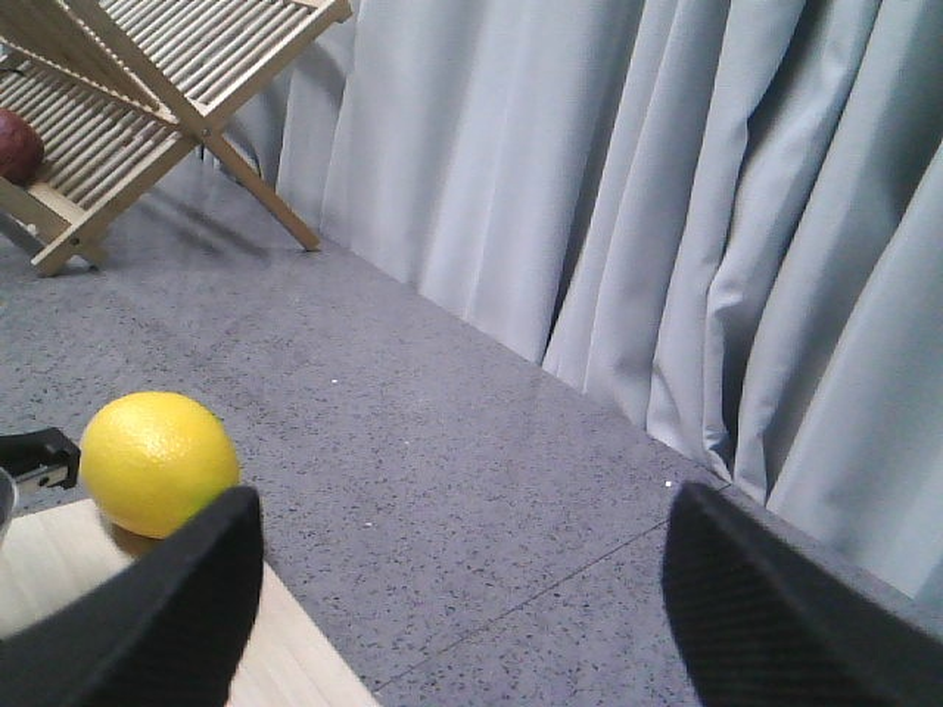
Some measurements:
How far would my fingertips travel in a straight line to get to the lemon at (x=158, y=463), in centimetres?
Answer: 25.6
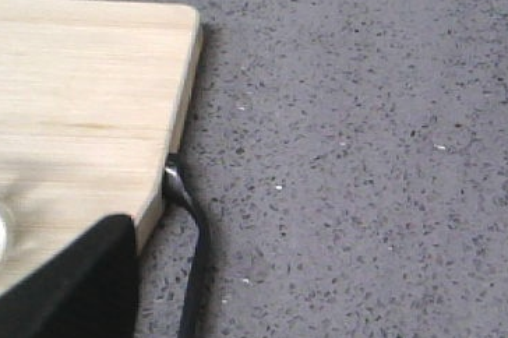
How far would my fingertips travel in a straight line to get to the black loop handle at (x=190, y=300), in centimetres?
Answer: 13.7
